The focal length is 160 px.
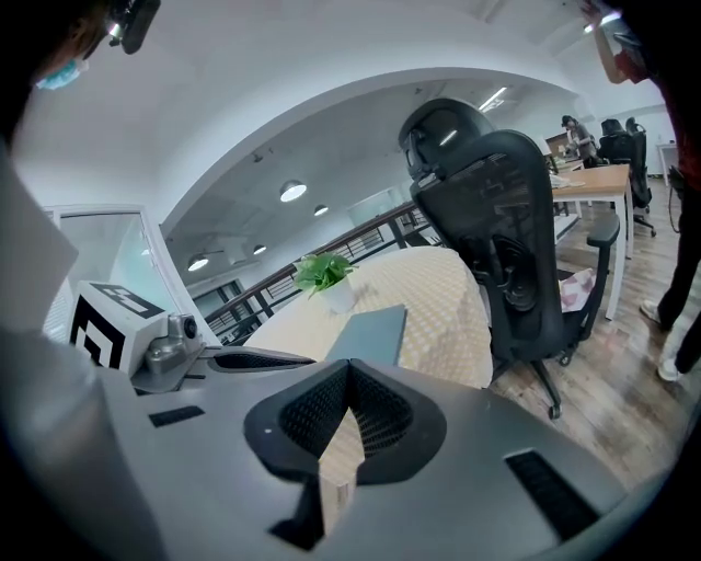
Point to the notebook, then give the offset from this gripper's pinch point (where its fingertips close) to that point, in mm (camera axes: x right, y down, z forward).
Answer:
[370, 332], offset (51, 54, 211)

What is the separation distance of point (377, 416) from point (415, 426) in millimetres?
38

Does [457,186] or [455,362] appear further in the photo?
[457,186]

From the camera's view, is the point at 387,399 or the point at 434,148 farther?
the point at 434,148

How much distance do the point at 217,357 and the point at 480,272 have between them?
0.585 meters

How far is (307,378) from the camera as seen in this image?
0.078 meters

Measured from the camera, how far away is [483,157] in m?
0.208

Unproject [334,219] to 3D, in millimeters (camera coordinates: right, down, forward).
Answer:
(-491, -2047, 5499)

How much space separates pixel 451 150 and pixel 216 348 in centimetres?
51.0

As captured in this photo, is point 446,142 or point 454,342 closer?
point 454,342

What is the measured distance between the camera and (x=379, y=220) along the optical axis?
3.957 ft

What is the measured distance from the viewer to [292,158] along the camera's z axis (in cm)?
296.4

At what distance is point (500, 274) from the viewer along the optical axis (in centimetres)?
41.1

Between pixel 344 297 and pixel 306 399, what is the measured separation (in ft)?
1.392

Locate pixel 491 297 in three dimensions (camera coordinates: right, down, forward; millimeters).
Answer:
(438, 57, 414)

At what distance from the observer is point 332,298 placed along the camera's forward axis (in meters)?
0.483

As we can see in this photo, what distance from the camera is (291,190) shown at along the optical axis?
2.494m

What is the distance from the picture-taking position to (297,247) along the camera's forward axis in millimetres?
5379
